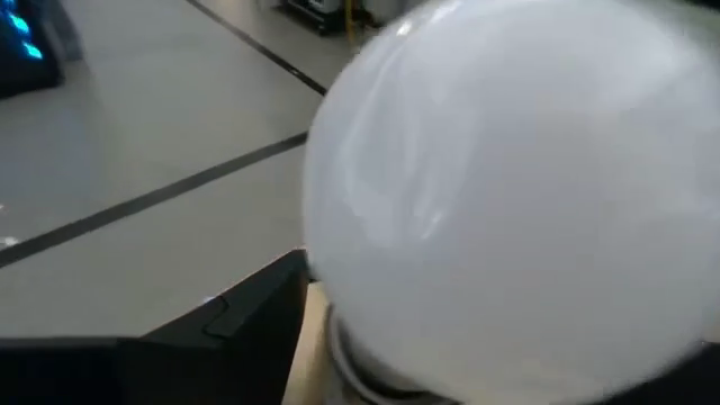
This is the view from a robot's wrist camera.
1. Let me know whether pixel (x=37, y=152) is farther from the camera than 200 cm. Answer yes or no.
No.
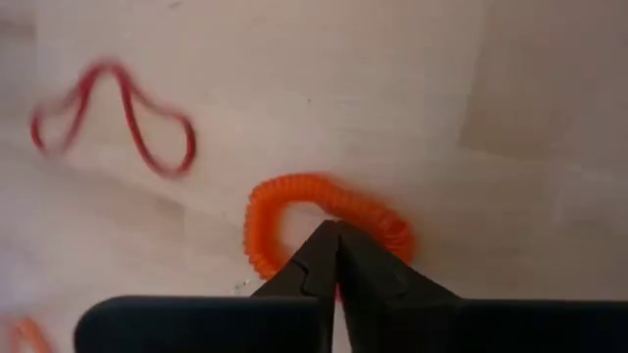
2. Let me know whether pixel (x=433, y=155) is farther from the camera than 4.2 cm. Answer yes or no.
Yes.
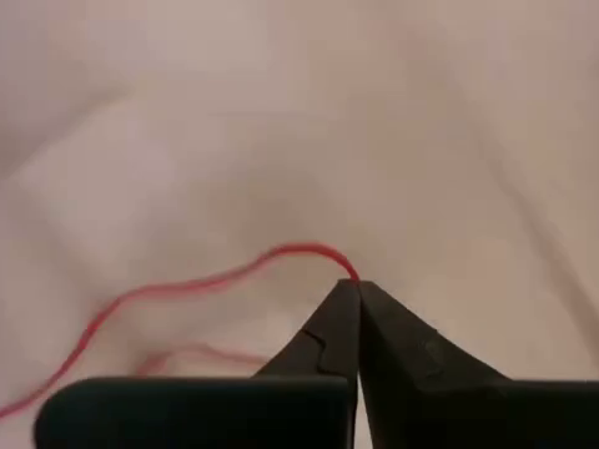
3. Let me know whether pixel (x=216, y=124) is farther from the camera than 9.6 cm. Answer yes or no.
Yes.
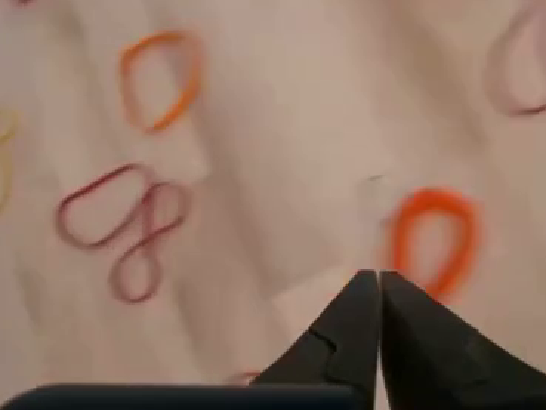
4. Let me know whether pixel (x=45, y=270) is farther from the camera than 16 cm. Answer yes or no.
Yes.
